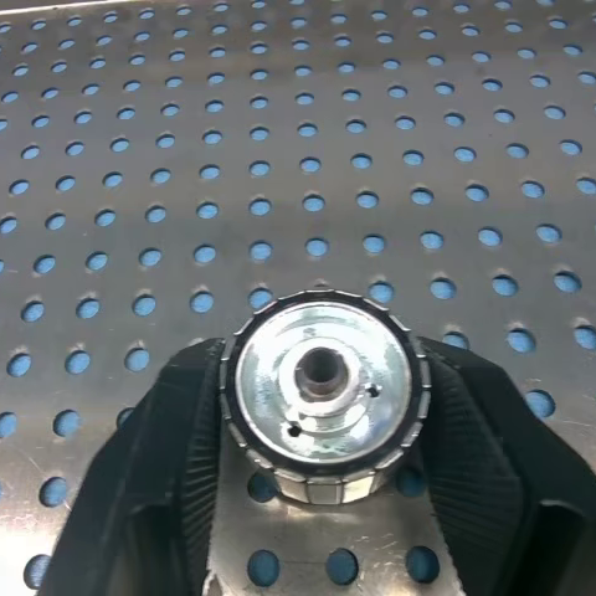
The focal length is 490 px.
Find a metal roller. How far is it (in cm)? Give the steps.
Pixel: (323, 386)
Edge pixels: (251, 318), (398, 464)
Size in the image = √((398 - 251)² + (464 - 318)²) = 207 px
Actual size ≈ 3.9 cm
Distance = focal length · actual size / size in the image = 490 · 3.9 / 207 = 9.2 cm
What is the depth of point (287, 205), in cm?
15.5
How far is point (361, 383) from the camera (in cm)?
9.1
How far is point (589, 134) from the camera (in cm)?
16.1
